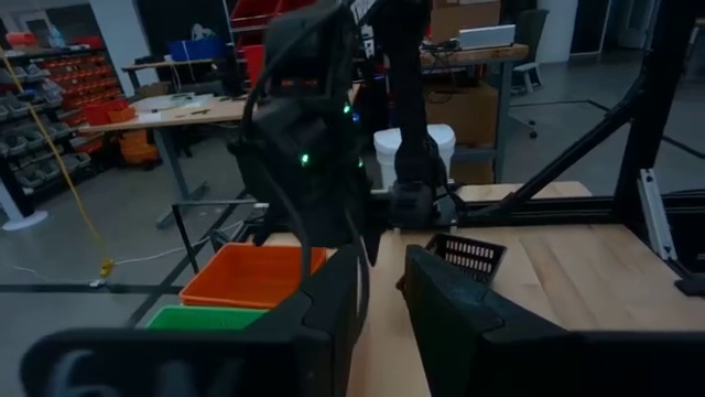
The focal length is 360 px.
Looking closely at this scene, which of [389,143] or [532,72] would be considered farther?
[532,72]

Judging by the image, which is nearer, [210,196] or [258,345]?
[258,345]

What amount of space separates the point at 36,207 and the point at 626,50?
8188 millimetres

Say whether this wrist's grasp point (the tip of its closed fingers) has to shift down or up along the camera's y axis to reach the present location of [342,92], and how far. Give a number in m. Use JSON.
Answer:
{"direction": "up", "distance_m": 0.114}

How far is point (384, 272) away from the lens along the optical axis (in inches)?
23.60

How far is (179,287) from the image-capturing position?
2.012 meters

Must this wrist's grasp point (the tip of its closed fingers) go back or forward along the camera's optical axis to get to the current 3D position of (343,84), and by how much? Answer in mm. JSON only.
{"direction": "forward", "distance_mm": 197}

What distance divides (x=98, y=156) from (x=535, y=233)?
4619mm

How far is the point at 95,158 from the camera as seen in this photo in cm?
390.7

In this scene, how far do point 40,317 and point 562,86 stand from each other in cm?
591.7

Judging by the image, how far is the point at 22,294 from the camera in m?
2.078

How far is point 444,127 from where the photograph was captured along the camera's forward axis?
208.3 centimetres

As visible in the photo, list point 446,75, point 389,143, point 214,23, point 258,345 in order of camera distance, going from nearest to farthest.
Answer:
point 258,345 < point 389,143 < point 446,75 < point 214,23

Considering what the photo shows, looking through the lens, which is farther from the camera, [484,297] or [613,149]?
[613,149]

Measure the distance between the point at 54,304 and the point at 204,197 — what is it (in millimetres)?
1349

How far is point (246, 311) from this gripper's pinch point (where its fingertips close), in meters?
0.321

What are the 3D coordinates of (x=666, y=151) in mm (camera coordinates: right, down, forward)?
(2625, -424, 2967)

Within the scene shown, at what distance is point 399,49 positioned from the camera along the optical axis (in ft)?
1.710

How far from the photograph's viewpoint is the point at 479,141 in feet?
7.818

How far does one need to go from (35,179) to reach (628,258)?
4550 mm

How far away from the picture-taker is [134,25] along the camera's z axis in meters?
4.432

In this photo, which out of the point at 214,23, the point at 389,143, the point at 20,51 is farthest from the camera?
the point at 214,23

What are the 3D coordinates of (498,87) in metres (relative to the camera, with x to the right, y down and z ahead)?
(0.903, -0.719, 2.233)

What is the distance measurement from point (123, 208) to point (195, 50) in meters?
2.007

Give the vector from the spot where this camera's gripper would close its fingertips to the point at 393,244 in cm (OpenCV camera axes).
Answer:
(6.3, 6.1, 56.6)

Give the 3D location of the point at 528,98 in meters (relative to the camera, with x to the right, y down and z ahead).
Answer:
(2.285, -1.363, 4.678)

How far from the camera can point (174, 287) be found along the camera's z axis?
6.609 ft
